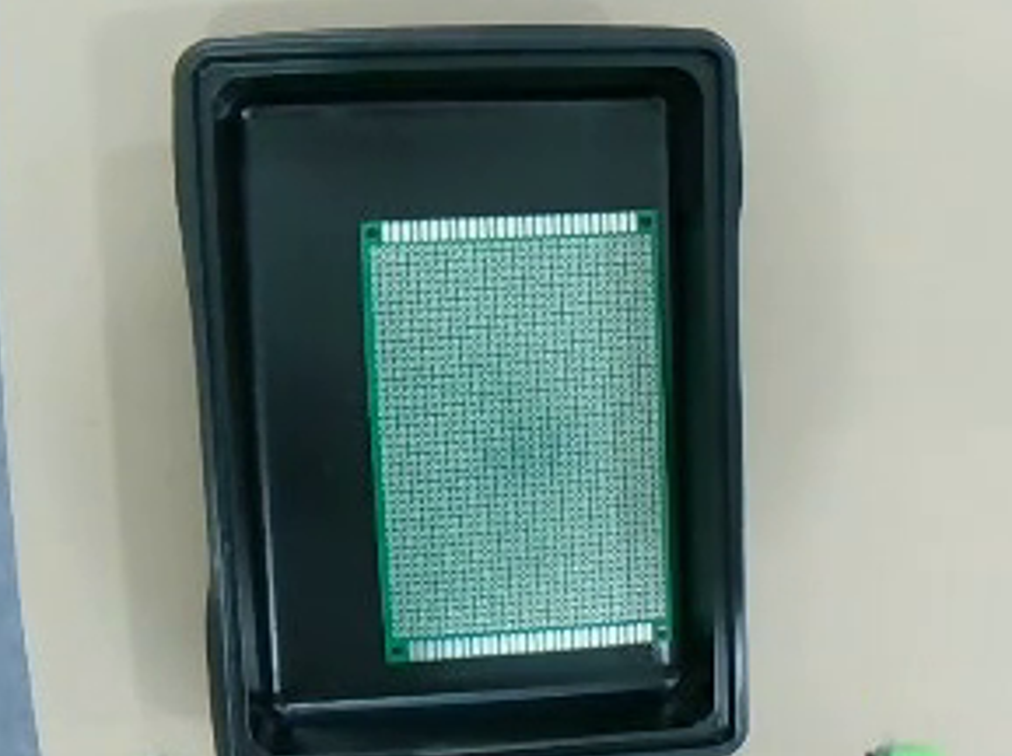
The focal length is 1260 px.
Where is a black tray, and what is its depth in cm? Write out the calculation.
Pixel: (309, 138)
Opposite edges: (201, 416), (736, 387)
Size in pixels = √((736 - 201)² + (416 - 387)²) = 536 px
Actual size ≈ 13.4 cm
Depth = focal length · actual size / size in pixels = 1260 · 13.4 / 536 = 31.5 cm
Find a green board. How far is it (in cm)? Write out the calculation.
Pixel: (513, 330)
Opposite edges: (510, 219), (530, 653)
Size in pixels = √((530 - 510)² + (653 - 219)²) = 434 px
Actual size ≈ 11.8 cm
Depth = focal length · actual size / size in pixels = 1260 · 11.8 / 434 = 34.3 cm
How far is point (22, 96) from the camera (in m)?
0.316
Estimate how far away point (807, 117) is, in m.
0.344
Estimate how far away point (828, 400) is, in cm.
35.2
